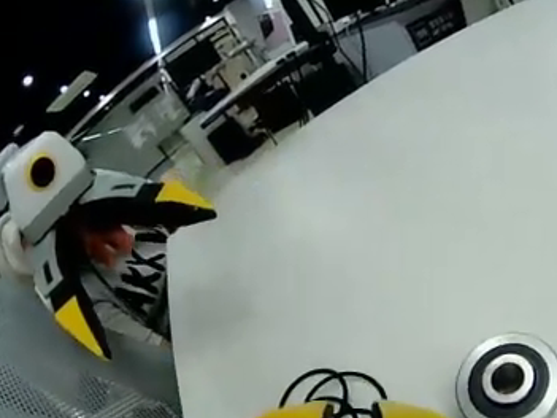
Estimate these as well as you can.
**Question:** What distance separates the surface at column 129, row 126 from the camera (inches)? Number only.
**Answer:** 201.5

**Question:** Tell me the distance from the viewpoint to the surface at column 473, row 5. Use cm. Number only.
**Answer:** 167.3

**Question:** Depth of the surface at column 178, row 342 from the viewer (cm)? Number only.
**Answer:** 27.4

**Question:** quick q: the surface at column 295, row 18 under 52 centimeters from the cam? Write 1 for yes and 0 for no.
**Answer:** 0

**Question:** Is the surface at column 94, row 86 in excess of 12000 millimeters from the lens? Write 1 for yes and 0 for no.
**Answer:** 0

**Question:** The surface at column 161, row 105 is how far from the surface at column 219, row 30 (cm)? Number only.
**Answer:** 153.8

